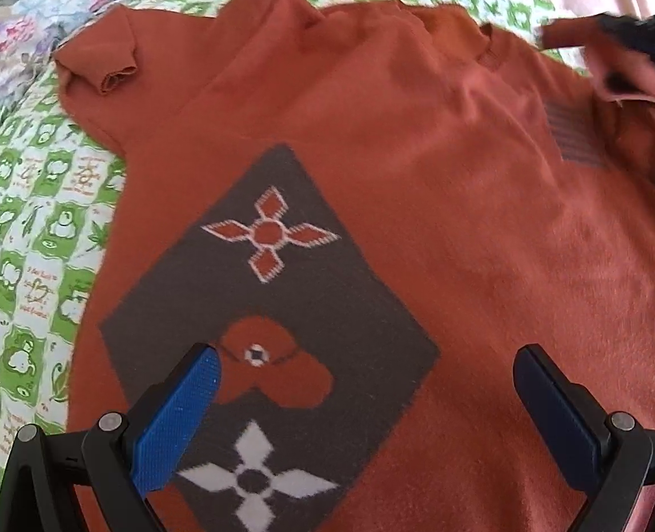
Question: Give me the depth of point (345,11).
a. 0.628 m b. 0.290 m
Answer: b

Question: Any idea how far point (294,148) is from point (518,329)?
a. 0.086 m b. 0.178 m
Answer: b

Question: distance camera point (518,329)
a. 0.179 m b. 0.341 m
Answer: a

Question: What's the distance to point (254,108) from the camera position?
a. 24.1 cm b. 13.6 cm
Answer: a

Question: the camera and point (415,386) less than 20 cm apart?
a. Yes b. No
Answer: a

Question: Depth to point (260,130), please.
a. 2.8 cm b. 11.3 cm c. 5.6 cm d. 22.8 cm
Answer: d

